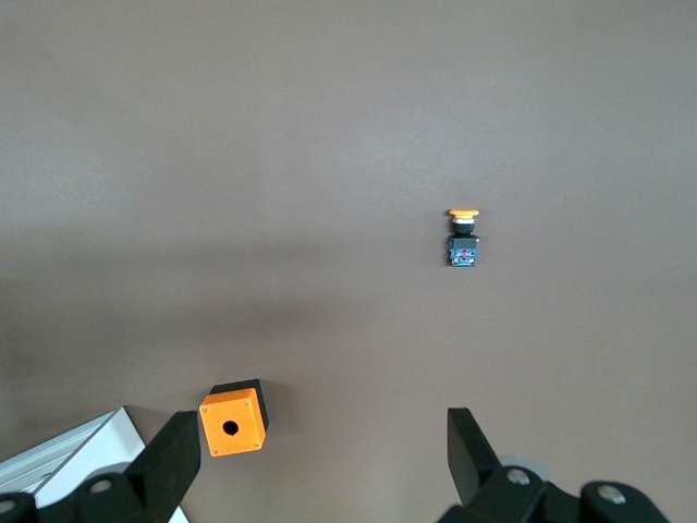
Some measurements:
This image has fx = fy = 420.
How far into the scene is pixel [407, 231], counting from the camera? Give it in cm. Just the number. 59.2
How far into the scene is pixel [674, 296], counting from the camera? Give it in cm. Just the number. 60.8
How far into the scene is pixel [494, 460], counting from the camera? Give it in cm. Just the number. 11.5
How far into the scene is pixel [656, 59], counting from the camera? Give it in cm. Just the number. 55.4
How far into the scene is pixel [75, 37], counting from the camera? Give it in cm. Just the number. 54.8
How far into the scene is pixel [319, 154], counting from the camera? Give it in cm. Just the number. 57.3
